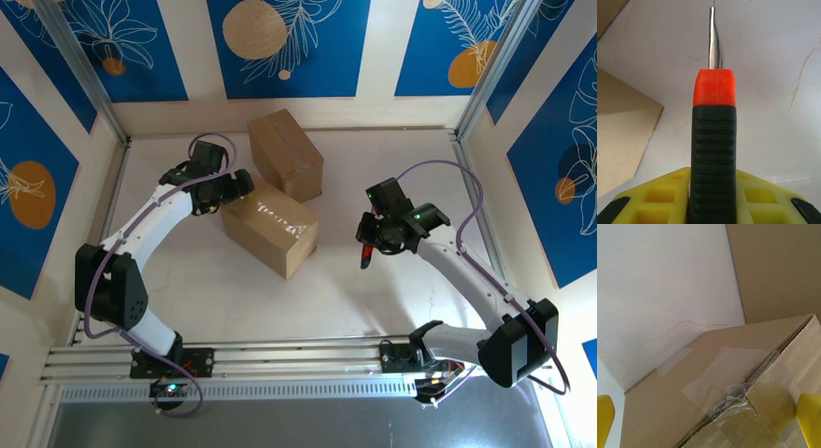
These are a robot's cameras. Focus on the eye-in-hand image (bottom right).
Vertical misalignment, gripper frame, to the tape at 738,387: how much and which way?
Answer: 1.3 cm up
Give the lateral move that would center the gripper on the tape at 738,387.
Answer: 1.6 cm right
